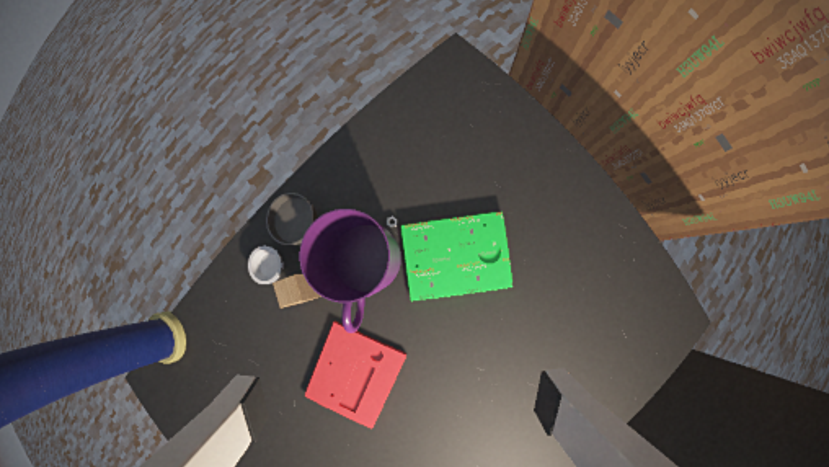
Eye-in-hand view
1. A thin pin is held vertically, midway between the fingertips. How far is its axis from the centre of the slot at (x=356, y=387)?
15 cm.
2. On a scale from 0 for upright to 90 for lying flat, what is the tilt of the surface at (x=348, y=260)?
90 degrees.
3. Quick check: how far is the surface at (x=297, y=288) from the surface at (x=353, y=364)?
14 cm.
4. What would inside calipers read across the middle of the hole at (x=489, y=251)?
3 cm.
